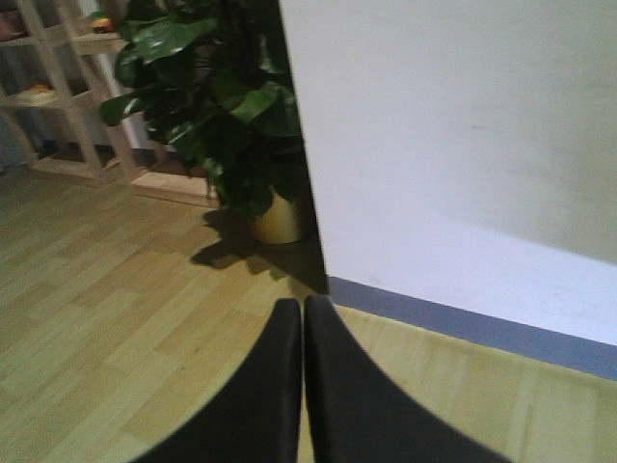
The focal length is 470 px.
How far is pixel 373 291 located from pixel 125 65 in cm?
107.1

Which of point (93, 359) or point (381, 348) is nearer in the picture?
point (93, 359)

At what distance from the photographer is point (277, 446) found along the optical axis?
0.06 metres

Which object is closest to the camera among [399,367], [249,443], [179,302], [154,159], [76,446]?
[249,443]

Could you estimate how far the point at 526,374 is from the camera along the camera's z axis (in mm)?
1213

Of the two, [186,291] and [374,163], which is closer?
[374,163]

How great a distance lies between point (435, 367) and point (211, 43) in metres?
1.13

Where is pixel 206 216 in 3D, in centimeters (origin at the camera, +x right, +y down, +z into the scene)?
(-42.1, 2.7, 219.4)

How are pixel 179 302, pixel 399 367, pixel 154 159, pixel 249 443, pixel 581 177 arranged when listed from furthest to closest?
pixel 154 159
pixel 179 302
pixel 399 367
pixel 581 177
pixel 249 443

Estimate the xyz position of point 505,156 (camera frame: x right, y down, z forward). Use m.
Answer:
(0.434, -0.113, 1.010)

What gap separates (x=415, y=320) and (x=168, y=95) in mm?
1056

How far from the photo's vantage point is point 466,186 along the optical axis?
1093 mm

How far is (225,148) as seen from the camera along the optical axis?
4.948 ft

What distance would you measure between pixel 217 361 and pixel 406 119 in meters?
0.87

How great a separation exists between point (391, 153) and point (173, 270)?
1081 millimetres

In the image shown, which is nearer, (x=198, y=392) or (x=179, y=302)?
(x=198, y=392)

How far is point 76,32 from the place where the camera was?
2.30 meters

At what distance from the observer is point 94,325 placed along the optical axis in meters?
1.32

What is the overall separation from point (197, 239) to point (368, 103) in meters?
1.16

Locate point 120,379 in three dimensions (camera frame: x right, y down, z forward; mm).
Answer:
(-420, 398, 1134)

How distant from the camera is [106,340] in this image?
1259 mm

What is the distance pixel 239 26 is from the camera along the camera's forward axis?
141.8 cm

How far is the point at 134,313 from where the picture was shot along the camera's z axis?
1.33 meters
